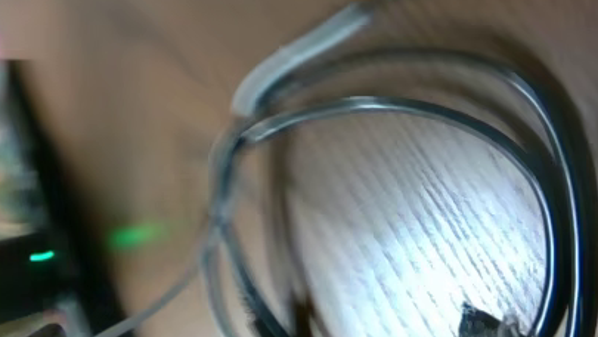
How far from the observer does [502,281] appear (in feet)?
0.45

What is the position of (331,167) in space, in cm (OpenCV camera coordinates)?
(1.1, 0.0, 17.8)

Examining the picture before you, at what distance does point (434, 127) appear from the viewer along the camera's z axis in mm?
147

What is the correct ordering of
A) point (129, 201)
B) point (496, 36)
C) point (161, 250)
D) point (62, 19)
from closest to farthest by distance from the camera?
point (496, 36) < point (161, 250) < point (129, 201) < point (62, 19)

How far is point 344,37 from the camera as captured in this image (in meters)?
0.17

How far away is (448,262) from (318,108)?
0.07m

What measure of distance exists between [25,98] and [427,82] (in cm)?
39.3

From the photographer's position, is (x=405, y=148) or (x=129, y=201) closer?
(x=405, y=148)

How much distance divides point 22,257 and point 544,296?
0.34 metres

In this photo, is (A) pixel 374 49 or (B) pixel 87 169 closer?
(A) pixel 374 49

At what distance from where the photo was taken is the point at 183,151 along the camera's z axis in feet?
0.82

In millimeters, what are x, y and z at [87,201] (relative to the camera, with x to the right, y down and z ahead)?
(-166, 26, 361)

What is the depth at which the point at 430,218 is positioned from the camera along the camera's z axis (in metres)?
0.15

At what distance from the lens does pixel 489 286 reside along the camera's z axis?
0.464ft

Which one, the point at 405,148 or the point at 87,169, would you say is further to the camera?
the point at 87,169

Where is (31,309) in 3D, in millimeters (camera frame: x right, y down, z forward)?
(-197, 104, 330)

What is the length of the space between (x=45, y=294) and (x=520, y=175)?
0.33m

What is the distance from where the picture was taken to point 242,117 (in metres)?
0.21

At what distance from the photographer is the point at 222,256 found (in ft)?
0.78

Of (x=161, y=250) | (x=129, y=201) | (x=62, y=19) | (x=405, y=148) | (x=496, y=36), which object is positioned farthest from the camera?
(x=62, y=19)

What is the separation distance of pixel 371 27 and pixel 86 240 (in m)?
0.30

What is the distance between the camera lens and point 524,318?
0.14m

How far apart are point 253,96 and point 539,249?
121 mm
